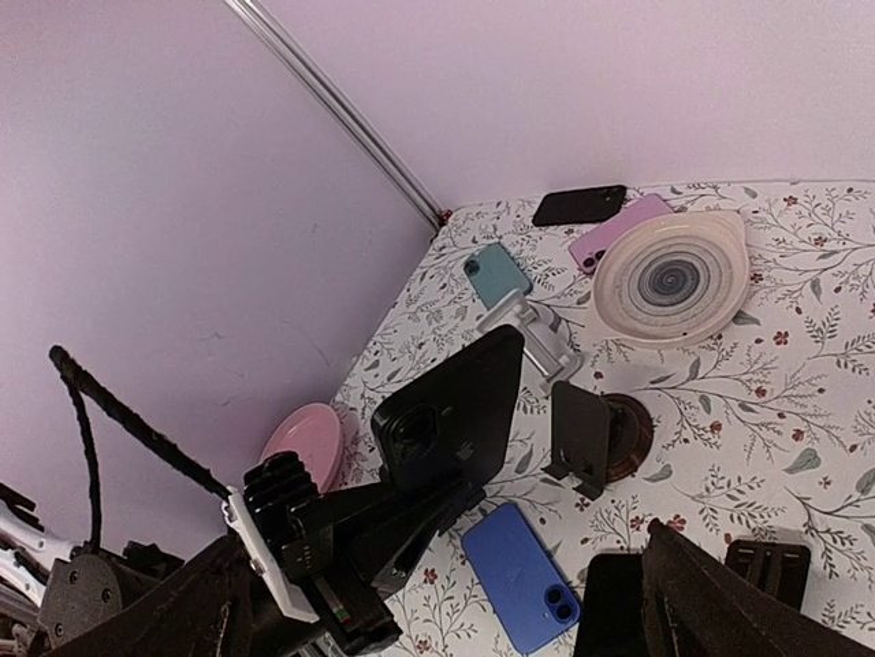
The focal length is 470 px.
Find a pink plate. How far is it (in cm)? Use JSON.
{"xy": [311, 434], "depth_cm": 71.2}
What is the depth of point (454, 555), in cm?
44.4
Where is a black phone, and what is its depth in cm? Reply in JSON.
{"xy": [611, 626], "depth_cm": 30.3}
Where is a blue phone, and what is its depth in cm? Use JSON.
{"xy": [494, 273], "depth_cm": 68.4}
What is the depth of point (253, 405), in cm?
73.6
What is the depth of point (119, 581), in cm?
14.8
